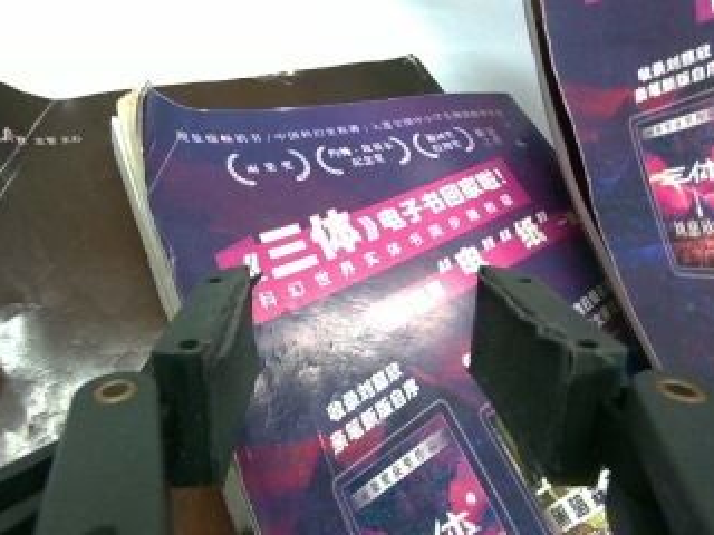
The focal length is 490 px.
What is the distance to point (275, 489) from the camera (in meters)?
0.111

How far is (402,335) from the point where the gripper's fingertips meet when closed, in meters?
0.039

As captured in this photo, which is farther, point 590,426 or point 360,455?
point 360,455

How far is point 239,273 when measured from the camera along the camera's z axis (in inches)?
3.80

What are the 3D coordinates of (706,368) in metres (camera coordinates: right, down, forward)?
(0.117, 0.034, 0.169)

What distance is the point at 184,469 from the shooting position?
71mm

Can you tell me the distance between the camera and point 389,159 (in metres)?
0.188

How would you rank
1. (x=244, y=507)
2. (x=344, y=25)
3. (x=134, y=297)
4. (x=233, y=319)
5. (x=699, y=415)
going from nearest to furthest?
(x=699, y=415), (x=233, y=319), (x=244, y=507), (x=134, y=297), (x=344, y=25)

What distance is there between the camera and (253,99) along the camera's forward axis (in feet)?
0.623

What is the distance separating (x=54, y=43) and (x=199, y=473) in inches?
7.31

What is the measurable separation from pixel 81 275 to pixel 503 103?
0.193 meters

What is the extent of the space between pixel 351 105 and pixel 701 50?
0.393 ft

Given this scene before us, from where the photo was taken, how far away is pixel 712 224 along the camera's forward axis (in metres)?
0.167

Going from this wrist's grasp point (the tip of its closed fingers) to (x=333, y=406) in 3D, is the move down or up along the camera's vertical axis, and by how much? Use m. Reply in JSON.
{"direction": "down", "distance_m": 0.030}

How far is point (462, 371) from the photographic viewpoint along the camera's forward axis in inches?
5.90

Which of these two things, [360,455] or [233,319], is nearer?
[233,319]

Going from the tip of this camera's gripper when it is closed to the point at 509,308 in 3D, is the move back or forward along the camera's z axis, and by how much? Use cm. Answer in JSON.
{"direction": "back", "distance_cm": 2.7}

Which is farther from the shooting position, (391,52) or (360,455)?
(391,52)

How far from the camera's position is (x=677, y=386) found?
0.222 ft

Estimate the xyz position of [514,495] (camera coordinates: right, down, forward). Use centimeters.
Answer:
(4.2, 6.2, 13.3)

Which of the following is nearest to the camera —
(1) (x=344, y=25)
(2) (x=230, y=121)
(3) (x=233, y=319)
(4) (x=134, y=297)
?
(3) (x=233, y=319)

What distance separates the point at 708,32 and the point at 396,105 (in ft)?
0.349

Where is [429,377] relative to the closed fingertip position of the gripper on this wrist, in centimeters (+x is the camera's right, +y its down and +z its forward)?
(1.9, 2.5, 3.1)

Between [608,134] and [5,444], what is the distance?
0.209m

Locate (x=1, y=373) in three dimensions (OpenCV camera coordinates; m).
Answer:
(-0.085, 0.025, 0.109)

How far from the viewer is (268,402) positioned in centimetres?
12.1

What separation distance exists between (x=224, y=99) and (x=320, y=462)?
0.138 m
